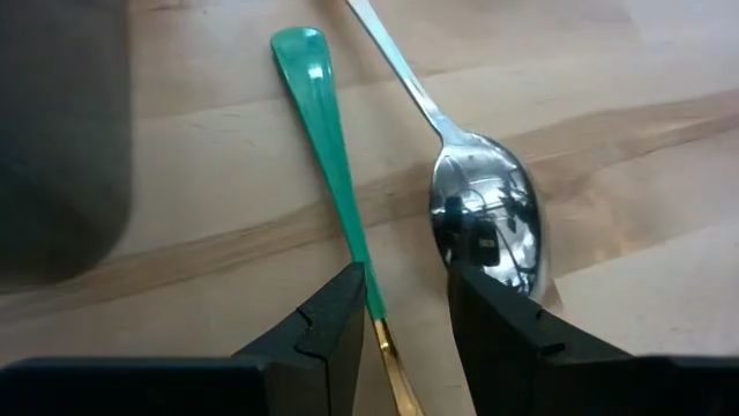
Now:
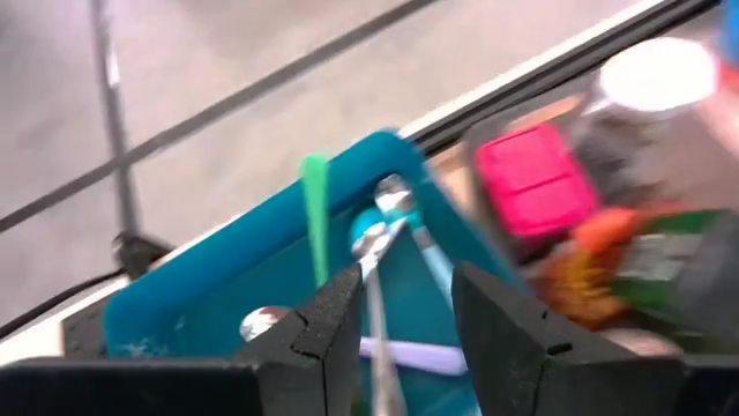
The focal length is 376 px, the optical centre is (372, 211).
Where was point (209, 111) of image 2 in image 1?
out of view
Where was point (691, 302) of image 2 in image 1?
out of view
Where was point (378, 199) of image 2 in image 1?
out of view
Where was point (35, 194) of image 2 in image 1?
out of view
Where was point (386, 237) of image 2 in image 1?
out of view
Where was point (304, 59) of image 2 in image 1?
out of view
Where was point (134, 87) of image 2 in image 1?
out of view
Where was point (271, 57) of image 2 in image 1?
out of view
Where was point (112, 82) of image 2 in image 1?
out of view
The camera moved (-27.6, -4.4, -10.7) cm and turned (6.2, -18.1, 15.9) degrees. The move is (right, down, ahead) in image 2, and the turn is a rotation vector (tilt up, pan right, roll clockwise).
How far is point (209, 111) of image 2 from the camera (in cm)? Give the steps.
Same point in image 1: out of view, so can't triangulate
Depth by eye ≈ 160.8 cm
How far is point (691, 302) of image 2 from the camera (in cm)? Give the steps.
Same point in image 1: out of view, so can't triangulate
Depth by eye ≈ 16.9 cm
